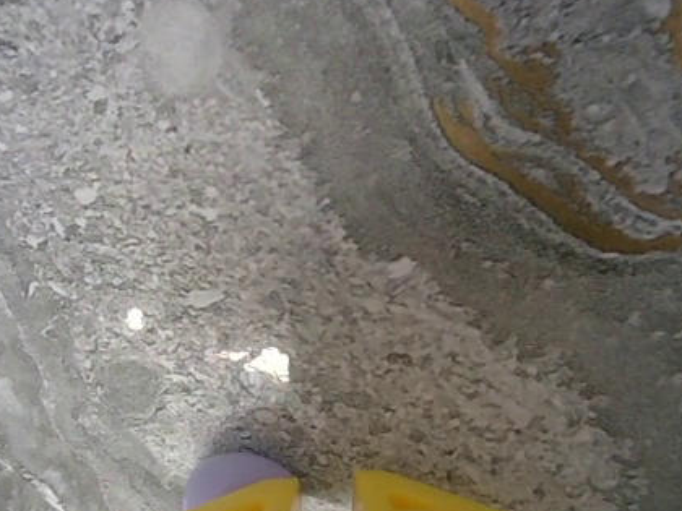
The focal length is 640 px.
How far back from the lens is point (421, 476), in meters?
0.091 m.
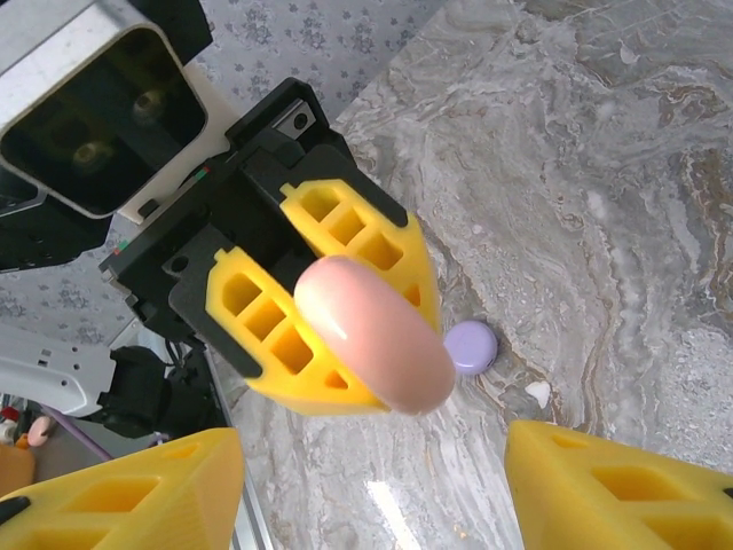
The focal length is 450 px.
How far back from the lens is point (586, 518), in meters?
0.061 m.
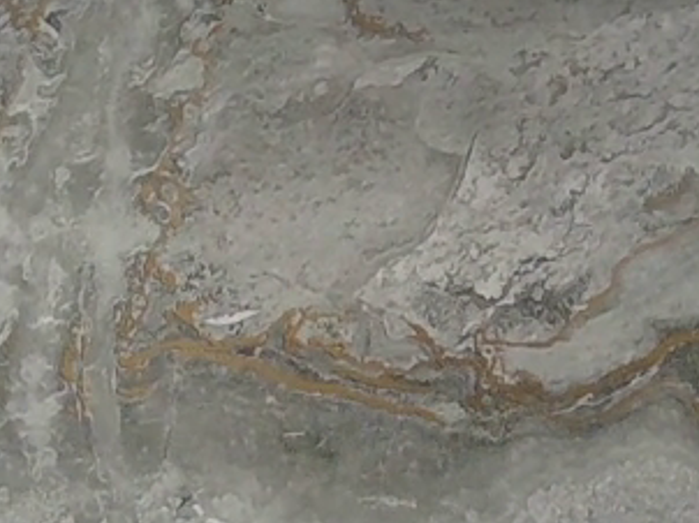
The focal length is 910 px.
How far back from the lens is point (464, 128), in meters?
0.174 m.
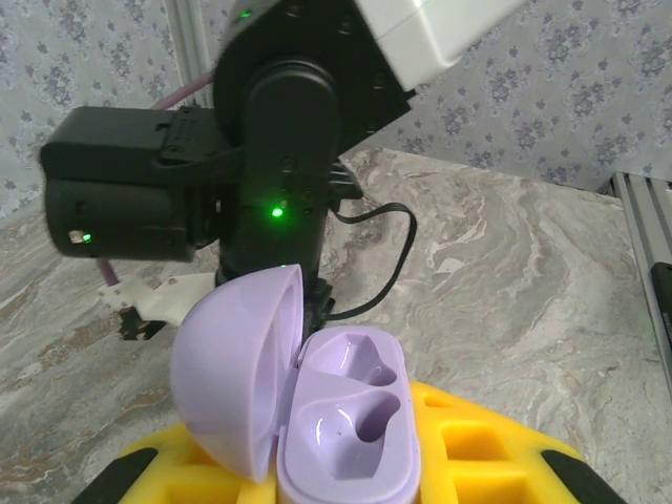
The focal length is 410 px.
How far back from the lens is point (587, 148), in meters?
0.607 m.
